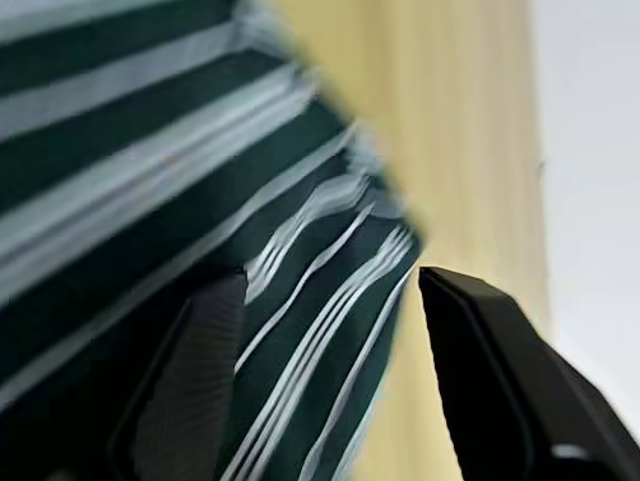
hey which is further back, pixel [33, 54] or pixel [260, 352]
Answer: pixel [260, 352]
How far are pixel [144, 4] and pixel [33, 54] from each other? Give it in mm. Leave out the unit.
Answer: 29
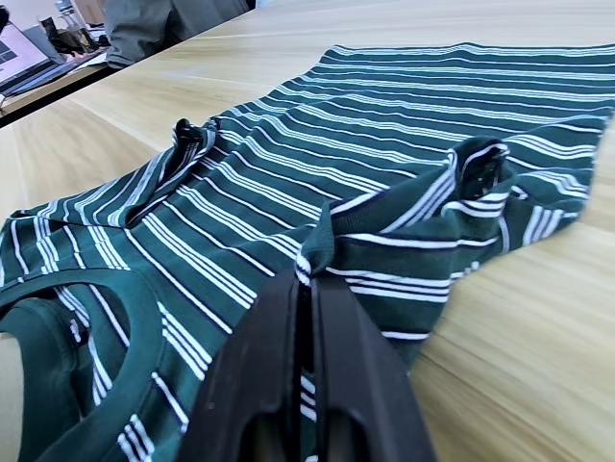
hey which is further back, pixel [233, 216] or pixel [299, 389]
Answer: pixel [233, 216]
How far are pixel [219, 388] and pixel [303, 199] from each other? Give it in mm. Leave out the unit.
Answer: 146
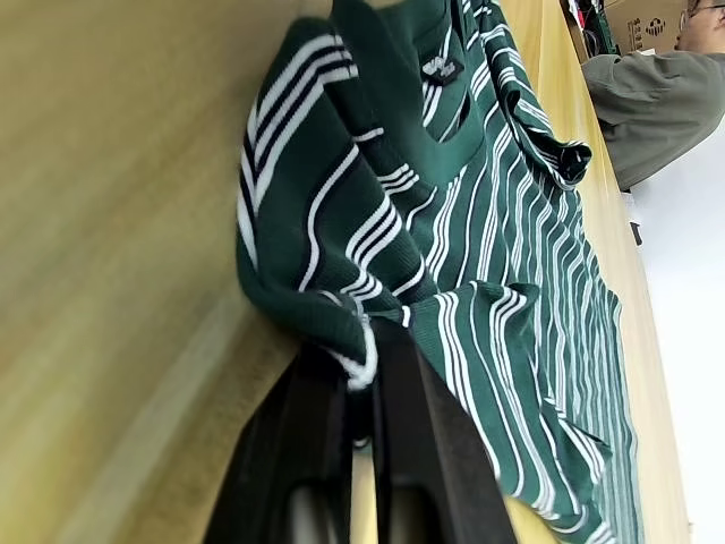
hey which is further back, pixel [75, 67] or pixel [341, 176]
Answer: pixel [341, 176]
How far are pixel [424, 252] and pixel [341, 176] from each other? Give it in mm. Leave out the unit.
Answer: 52
